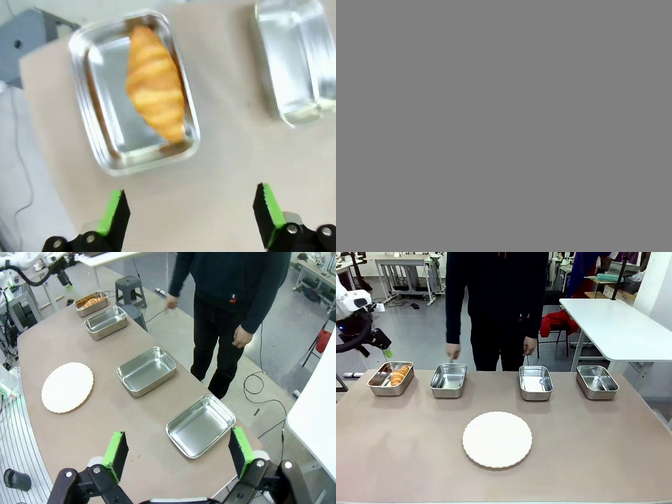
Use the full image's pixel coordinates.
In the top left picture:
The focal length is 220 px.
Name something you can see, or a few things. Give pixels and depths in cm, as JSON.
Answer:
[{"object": "container", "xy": [109, 99], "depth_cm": 30.6}, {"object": "bread", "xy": [155, 84], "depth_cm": 24.3}]

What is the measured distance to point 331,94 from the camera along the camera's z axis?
11.30 inches

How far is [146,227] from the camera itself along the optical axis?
13.28 inches

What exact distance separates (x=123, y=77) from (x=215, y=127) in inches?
5.88

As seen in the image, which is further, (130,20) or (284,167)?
(284,167)

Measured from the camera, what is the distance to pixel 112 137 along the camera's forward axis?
1.011ft

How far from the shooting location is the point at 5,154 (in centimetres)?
119.0

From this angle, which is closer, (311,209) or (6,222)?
(311,209)

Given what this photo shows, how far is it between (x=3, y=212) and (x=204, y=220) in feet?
5.308

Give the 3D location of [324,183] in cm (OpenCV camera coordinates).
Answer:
(29.8, 10.7, 34.6)

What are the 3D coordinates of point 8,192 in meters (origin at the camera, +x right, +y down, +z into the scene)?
(-1.102, 0.447, 1.223)

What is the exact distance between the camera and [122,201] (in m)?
0.129

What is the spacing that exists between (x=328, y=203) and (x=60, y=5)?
150.0cm

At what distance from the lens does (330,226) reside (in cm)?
7.6

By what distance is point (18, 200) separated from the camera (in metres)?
1.233

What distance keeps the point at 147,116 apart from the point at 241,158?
165 mm

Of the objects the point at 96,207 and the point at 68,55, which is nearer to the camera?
the point at 68,55

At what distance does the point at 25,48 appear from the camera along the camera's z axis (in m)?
0.701
